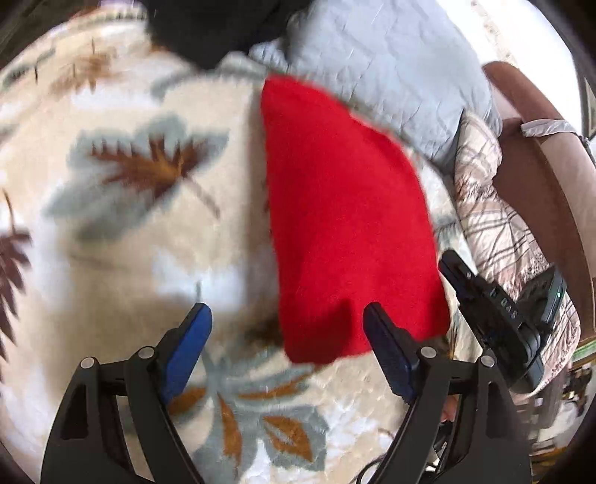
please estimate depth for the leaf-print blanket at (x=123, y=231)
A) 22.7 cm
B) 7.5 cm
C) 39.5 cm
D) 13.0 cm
D)

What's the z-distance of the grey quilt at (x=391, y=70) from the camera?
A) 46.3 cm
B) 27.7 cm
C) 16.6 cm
B)

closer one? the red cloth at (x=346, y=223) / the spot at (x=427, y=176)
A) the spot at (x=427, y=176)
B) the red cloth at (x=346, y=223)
B)

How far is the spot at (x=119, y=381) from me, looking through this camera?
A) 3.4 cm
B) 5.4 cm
B)

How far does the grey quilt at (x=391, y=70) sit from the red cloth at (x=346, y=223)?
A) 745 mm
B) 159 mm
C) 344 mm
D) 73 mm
C)

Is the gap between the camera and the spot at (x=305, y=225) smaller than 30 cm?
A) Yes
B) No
A)

